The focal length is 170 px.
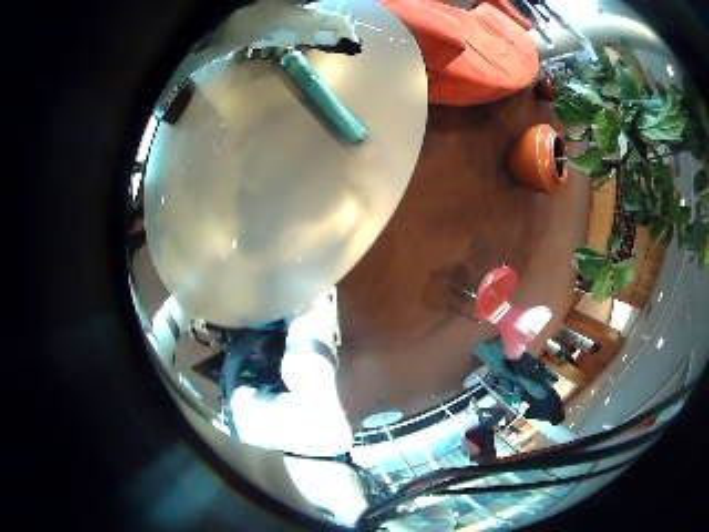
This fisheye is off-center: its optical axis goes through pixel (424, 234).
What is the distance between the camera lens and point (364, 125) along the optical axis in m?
0.256

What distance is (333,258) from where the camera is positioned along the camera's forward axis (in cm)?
28.5

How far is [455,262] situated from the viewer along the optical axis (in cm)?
141.8

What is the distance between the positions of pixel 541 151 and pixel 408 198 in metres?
1.120

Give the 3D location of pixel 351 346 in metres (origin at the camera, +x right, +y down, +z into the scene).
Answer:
(-0.601, 0.919, 1.122)

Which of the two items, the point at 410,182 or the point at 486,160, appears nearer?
the point at 410,182

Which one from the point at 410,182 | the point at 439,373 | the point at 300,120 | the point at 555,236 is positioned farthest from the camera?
the point at 555,236

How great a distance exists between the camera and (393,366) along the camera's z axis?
1.353m

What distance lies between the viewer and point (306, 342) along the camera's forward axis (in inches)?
8.62

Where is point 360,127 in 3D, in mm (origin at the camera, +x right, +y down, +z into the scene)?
(-107, -176, 235)

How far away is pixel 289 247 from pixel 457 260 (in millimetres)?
1309

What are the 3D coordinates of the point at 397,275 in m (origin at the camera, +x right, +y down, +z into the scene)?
(-0.200, 0.307, 1.193)

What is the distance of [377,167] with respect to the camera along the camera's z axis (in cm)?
29.1

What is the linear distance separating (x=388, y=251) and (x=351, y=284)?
0.347m

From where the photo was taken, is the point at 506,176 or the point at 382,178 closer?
the point at 382,178

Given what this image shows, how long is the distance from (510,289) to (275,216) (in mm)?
1450

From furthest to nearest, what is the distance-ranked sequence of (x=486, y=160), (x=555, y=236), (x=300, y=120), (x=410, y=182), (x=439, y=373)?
(x=555, y=236) > (x=439, y=373) > (x=486, y=160) > (x=410, y=182) > (x=300, y=120)

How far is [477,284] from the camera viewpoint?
1620 millimetres

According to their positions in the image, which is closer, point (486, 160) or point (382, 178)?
point (382, 178)

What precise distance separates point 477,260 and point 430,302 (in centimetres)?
59.0

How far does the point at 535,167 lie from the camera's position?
3.835ft

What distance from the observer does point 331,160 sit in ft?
0.822

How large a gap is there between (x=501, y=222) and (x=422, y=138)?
4.985 ft
